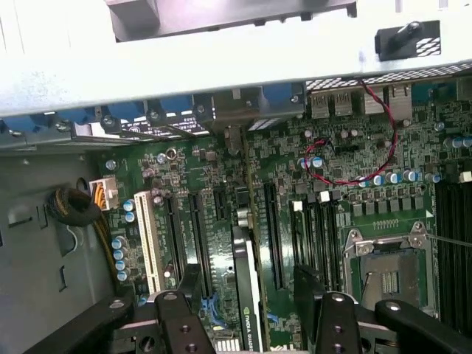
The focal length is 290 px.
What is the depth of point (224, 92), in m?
0.123
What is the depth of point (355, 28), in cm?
8.4
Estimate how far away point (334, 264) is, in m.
0.244
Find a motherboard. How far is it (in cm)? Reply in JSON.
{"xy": [186, 191], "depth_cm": 23.9}
